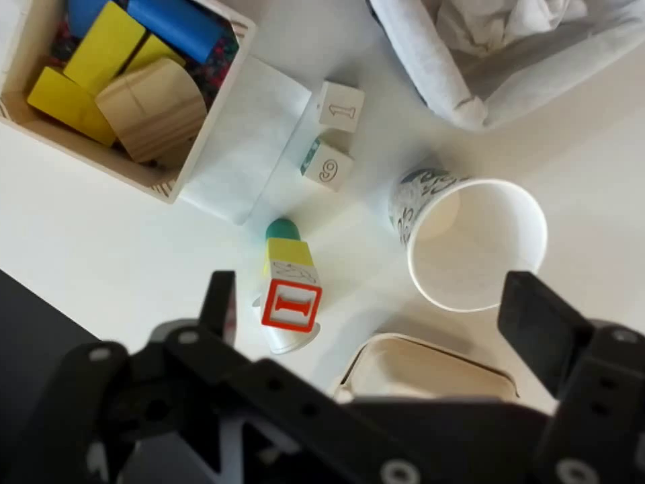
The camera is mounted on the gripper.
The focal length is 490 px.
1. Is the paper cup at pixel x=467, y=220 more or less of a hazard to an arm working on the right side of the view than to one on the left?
more
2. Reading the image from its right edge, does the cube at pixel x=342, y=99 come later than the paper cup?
yes
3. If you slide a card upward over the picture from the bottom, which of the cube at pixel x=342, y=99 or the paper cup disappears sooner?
the paper cup
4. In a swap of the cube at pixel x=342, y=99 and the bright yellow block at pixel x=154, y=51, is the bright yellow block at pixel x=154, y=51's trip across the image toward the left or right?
right
